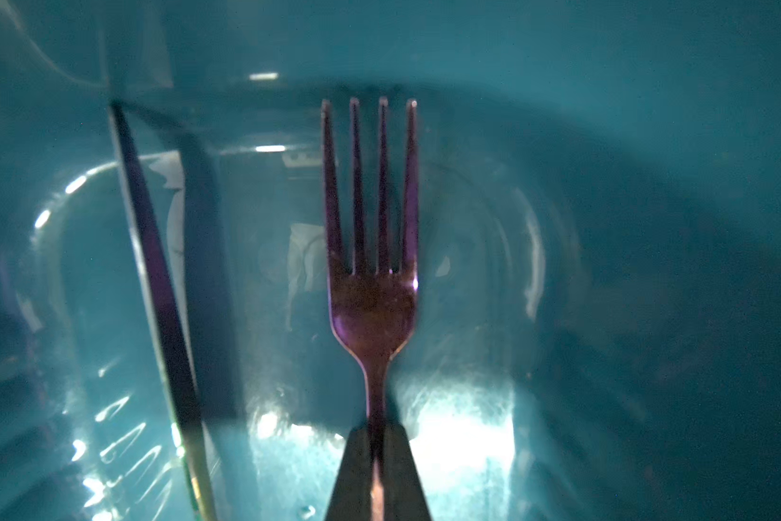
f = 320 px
### Copying the photo's arrangement of the fork seen at (x=371, y=290) and the knife seen at (x=160, y=301) onto a shelf, which side would the knife seen at (x=160, y=301) occupy, right or left?
left

### To slide the knife seen at (x=160, y=301) toward the fork seen at (x=371, y=290), which way should I push it, left or right, from the camera's view?
right

